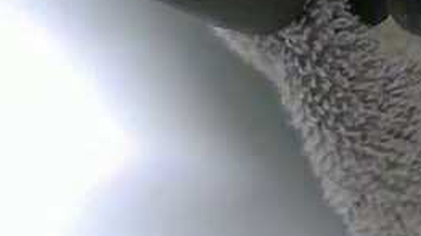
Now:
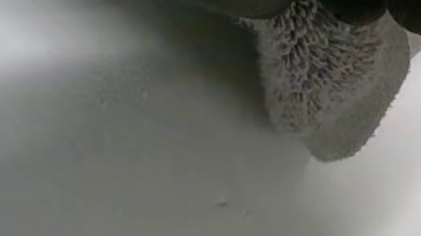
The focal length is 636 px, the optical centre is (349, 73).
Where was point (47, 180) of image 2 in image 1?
out of view
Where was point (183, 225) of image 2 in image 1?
out of view
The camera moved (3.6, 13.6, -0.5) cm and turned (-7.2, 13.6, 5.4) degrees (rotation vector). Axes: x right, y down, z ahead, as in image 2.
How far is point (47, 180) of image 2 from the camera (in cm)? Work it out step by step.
Match in image 1: out of view, so can't triangulate
Depth by eye: about 14.4 cm
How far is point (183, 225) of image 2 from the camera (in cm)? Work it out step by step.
Match in image 1: out of view, so can't triangulate
Depth by eye: about 16.1 cm
